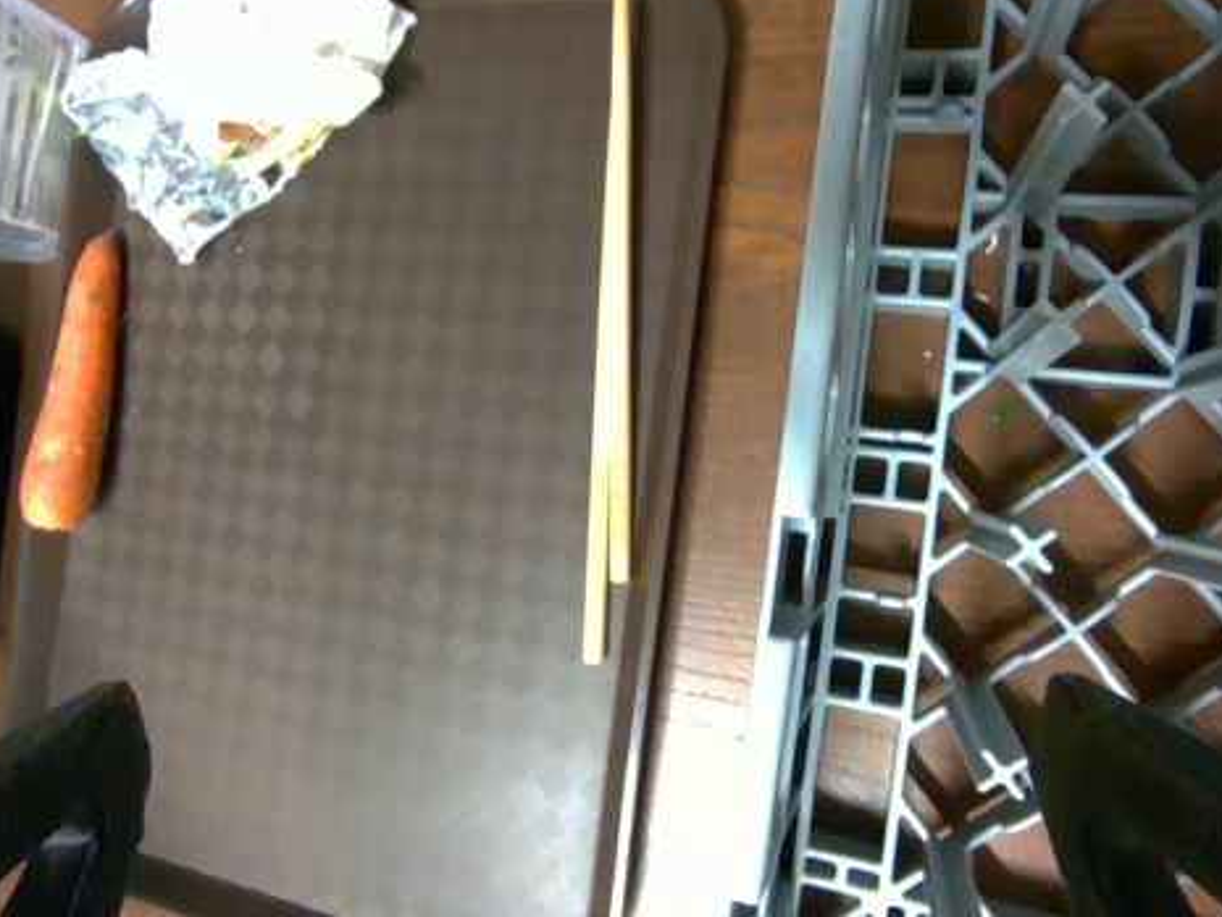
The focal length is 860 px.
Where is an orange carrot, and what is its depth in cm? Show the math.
Pixel: (67, 447)
Endpoints: (48, 530), (119, 245)
Span in pixels = sqrt((119 - 48)**2 + (530 - 245)**2) = 294 px
Physical span ~ 13.3 cm
Depth = focal length * physical span / span in pixels = 860 * 13.3 / 294 = 38.9 cm
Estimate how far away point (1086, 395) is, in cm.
27.1
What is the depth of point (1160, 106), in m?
0.269
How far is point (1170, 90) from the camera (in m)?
0.261
